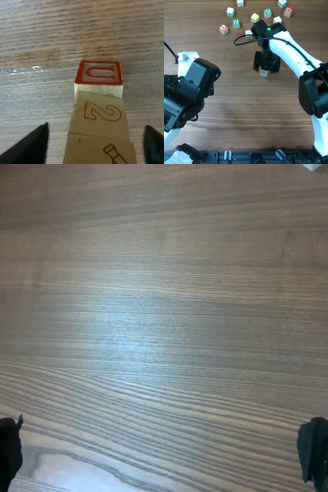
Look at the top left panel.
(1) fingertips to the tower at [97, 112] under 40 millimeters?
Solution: Yes
